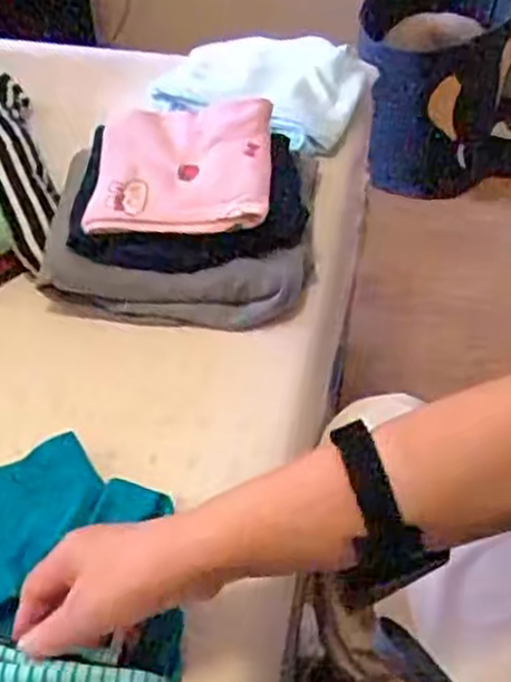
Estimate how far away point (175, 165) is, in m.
0.70
